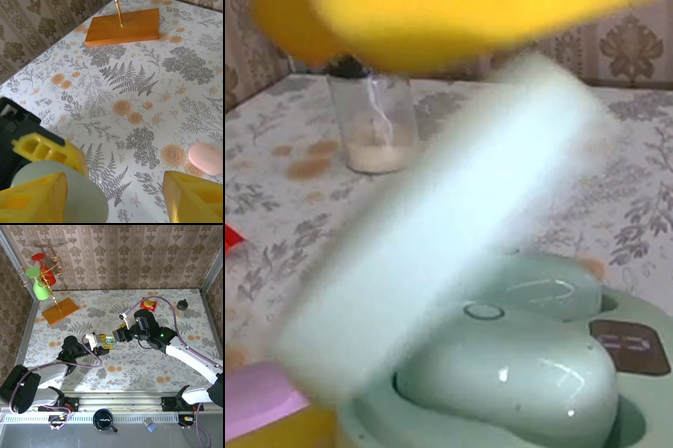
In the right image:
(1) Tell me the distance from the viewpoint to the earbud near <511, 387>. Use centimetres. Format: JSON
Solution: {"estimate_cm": 6.2}
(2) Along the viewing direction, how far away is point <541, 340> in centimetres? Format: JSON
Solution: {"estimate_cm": 6.6}
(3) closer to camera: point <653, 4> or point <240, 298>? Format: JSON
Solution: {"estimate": "point <240, 298>"}
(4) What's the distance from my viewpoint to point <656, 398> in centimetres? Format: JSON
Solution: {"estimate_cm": 6.6}
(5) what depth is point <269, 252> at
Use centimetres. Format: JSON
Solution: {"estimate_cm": 52.0}
